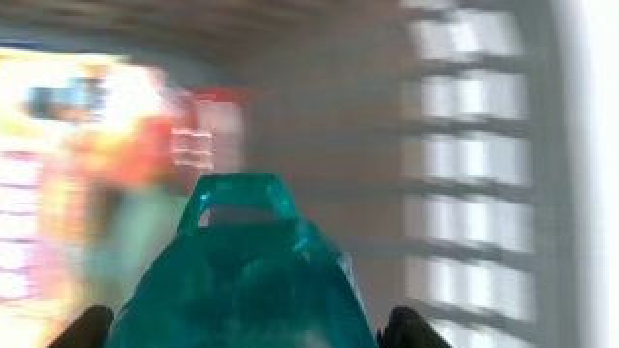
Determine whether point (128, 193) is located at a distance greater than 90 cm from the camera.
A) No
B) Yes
A) No
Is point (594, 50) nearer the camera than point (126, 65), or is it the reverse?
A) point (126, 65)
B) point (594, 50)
A) point (126, 65)
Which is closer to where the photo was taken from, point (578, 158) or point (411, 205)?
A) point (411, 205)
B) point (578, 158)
B) point (578, 158)
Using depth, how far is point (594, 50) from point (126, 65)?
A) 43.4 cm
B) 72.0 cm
A) 43.4 cm
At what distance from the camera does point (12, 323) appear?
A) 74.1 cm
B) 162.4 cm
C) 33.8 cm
C) 33.8 cm
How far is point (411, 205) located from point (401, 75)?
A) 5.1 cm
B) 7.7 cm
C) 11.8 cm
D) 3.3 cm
B) 7.7 cm
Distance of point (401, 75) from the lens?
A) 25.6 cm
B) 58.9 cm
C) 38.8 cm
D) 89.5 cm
C) 38.8 cm
